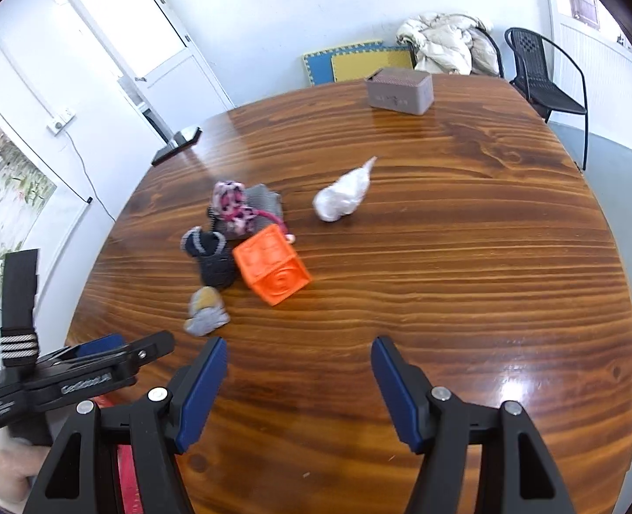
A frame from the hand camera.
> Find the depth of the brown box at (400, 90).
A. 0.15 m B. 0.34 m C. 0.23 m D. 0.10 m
B
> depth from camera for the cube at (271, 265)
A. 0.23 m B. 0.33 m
A
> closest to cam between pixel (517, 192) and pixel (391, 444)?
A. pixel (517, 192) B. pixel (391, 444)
B
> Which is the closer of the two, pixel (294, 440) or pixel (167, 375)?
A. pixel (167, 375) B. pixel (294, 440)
B
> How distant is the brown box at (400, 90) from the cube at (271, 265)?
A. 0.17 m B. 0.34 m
B
